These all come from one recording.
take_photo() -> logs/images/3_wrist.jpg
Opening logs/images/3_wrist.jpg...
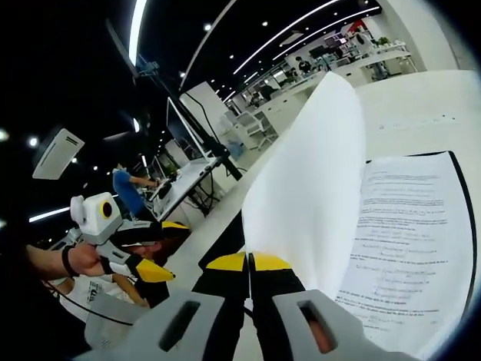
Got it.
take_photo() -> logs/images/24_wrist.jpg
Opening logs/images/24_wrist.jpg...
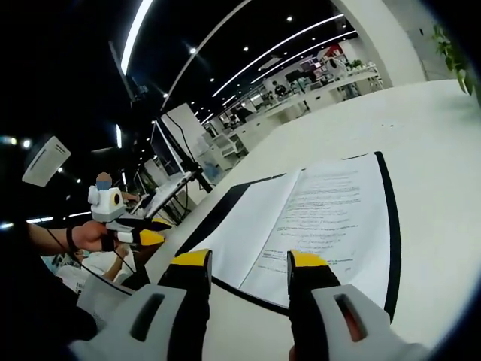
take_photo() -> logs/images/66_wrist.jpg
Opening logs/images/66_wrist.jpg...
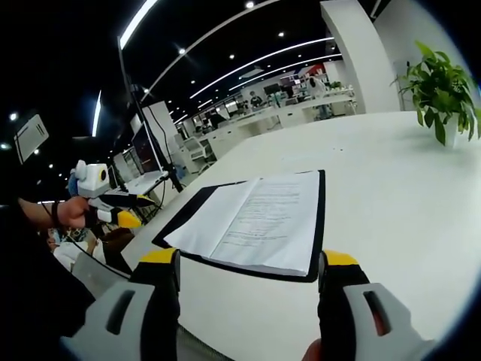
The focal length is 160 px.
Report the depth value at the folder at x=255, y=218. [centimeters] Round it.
34 cm
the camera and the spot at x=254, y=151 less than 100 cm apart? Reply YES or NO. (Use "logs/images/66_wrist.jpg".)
YES
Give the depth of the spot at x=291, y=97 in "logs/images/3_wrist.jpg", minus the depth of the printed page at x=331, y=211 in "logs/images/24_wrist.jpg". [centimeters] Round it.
200 cm
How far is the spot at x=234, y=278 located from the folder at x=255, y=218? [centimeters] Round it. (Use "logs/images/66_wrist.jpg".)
14 cm
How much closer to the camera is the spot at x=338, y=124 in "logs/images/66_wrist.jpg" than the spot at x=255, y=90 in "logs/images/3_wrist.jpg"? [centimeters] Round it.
412 cm
